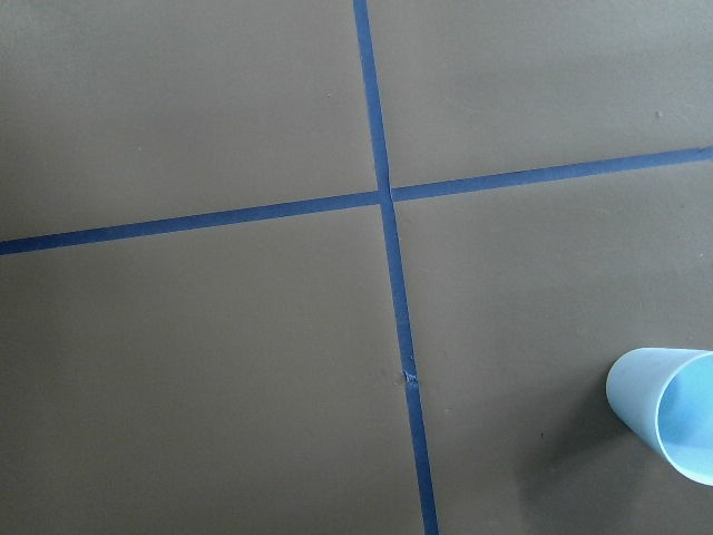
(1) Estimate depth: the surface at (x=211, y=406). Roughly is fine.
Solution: approximately 37 centimeters
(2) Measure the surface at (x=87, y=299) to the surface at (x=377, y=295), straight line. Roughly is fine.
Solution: approximately 21 centimeters
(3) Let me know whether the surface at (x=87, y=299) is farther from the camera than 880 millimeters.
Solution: no
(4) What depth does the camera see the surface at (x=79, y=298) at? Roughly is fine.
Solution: approximately 37 centimeters
